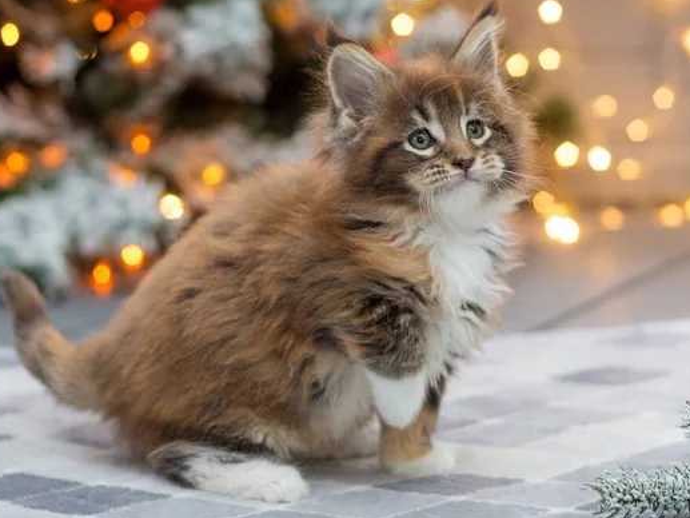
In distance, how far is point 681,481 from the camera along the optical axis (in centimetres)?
154

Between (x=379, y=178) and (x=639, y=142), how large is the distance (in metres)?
3.15

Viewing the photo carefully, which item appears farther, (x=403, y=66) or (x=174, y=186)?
(x=174, y=186)

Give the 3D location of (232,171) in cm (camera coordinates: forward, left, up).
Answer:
(363, 33, 26)

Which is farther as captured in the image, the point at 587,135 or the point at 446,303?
the point at 587,135

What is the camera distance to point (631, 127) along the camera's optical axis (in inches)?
184

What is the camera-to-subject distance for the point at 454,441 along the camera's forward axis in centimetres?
209

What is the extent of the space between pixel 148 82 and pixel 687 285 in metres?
1.61

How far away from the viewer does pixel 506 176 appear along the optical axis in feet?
5.90

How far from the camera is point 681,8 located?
4.52m

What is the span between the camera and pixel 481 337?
185 centimetres

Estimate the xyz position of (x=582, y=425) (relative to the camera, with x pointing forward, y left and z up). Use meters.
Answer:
(2.15, -0.41, -0.29)

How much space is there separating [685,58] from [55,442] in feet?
10.6

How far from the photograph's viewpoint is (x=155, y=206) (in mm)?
3395

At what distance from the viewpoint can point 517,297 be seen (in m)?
3.44

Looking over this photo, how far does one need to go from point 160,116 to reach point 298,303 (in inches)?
76.4

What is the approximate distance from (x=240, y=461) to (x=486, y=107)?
2.05ft

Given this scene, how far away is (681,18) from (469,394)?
102 inches

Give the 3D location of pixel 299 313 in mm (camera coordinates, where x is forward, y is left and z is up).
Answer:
(1752, 64, -76)

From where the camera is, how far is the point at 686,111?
15.2 ft

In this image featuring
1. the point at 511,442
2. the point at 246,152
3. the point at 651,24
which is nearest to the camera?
the point at 511,442

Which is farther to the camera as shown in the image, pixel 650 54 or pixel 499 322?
pixel 650 54

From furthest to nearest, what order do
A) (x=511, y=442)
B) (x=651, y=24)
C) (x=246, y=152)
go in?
(x=651, y=24) > (x=246, y=152) > (x=511, y=442)
